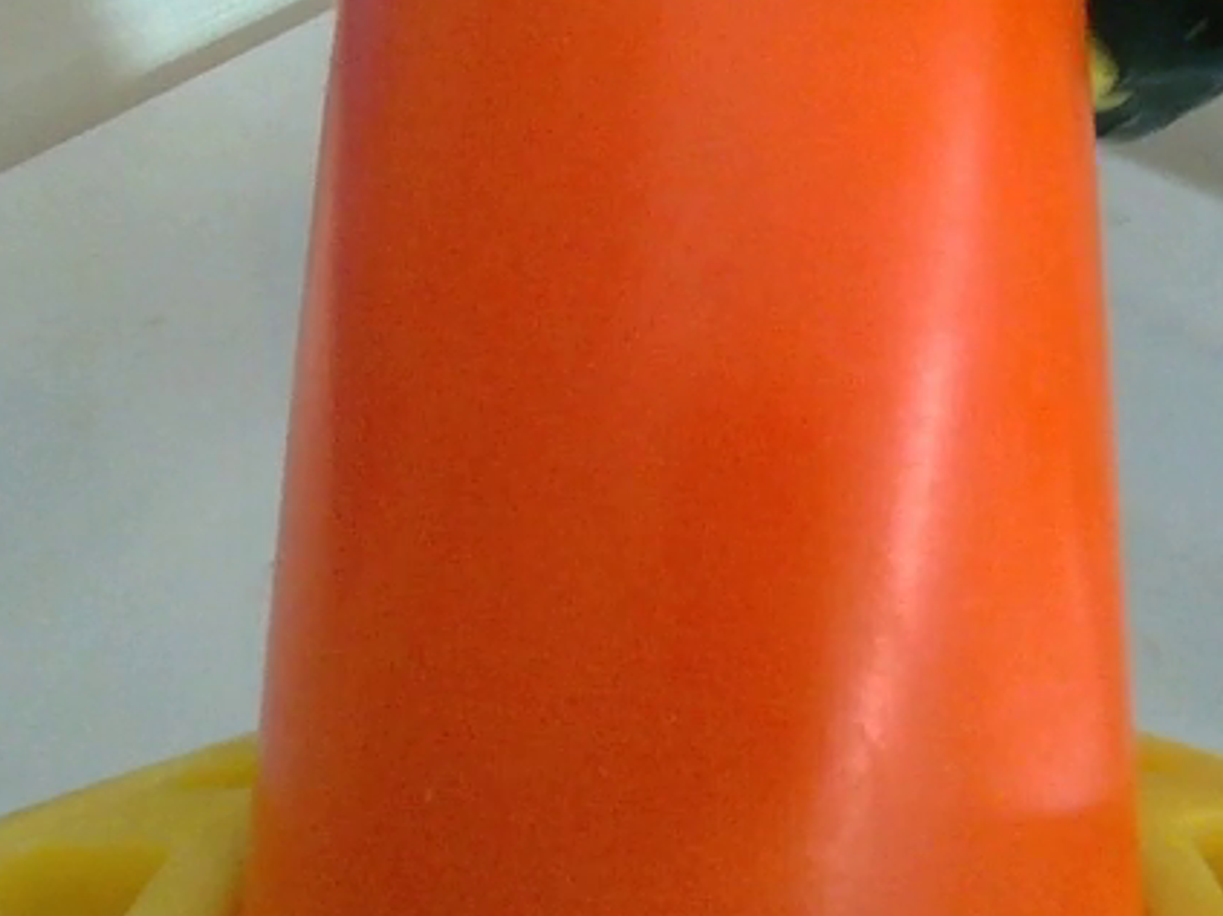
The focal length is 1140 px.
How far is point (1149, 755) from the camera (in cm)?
7.6
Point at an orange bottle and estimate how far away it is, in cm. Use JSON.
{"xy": [698, 694], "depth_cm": 5.4}
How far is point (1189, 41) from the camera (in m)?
0.123
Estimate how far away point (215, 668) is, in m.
0.330
